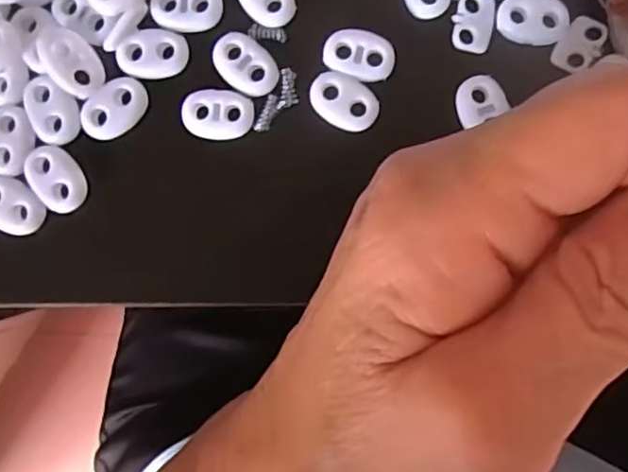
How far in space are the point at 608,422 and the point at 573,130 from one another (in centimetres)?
29.8

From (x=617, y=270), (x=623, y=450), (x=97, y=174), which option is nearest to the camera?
(x=617, y=270)

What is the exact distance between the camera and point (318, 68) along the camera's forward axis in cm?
19.7

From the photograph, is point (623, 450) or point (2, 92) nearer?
point (2, 92)

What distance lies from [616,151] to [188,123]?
13.7 cm

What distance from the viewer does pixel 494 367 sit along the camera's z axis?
97 millimetres

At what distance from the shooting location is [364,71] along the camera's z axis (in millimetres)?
195

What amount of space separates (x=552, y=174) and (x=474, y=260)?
20mm

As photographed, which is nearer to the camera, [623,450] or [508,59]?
[508,59]

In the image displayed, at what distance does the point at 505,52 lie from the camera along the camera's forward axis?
0.635ft

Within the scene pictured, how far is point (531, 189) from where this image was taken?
101 millimetres

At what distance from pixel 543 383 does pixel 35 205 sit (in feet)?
0.555

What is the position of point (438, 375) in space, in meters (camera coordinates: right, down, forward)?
(0.020, 0.022, 0.098)

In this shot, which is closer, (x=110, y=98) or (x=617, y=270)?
(x=617, y=270)

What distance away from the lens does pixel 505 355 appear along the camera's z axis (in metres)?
0.097

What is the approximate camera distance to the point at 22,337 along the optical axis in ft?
2.978

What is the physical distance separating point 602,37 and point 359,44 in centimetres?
7.8

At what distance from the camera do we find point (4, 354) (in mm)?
878

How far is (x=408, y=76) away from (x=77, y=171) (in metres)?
0.111

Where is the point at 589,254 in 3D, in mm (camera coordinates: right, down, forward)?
(47, 3, 102)

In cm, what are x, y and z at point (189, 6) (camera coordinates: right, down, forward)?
(-4.0, -7.4, 19.9)

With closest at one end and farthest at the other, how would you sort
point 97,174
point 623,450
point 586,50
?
point 586,50
point 97,174
point 623,450

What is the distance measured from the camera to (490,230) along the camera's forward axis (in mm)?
100
